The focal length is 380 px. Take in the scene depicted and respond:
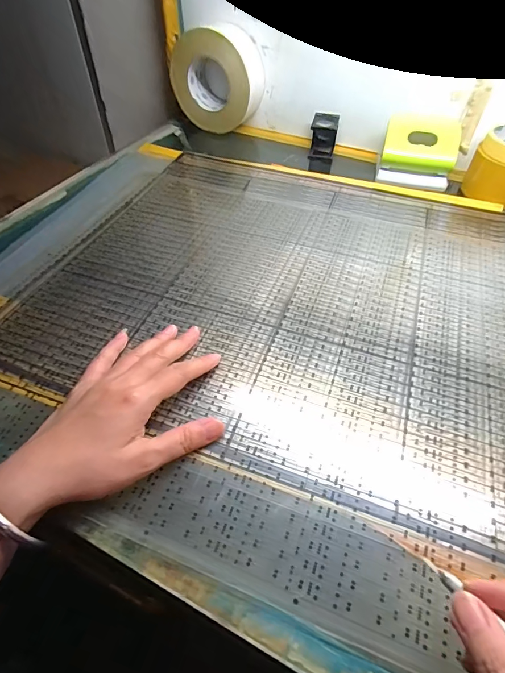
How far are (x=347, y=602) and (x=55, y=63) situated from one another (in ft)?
4.125

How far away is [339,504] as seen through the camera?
0.824 ft

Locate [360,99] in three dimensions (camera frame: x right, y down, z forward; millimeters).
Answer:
(178, -392, 624)

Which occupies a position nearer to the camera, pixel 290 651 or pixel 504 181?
pixel 290 651

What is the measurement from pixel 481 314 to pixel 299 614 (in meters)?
0.311

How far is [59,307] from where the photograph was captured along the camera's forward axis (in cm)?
37.2

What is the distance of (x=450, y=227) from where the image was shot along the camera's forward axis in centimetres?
47.6

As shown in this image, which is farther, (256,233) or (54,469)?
(256,233)

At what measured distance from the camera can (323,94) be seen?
2.054 feet

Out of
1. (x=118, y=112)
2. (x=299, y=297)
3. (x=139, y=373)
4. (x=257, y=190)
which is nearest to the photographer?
(x=139, y=373)

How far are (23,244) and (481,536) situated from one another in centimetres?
51.4

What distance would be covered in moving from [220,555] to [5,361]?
0.802ft

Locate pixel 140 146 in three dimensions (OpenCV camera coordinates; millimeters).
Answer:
(-183, -311, 618)

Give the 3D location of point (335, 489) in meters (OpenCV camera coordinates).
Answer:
(0.056, 0.104, 0.258)

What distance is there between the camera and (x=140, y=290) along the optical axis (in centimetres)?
39.0

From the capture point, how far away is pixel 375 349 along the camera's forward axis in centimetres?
34.0

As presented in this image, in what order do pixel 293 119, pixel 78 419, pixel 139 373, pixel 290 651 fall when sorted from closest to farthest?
pixel 290 651 → pixel 78 419 → pixel 139 373 → pixel 293 119

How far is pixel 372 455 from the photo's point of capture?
0.273 meters

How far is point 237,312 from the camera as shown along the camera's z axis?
368 mm

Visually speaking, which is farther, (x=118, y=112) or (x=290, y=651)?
(x=118, y=112)

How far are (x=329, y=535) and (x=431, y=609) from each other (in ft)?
0.215

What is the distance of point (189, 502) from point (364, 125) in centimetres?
65.2

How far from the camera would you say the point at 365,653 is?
20.7 centimetres
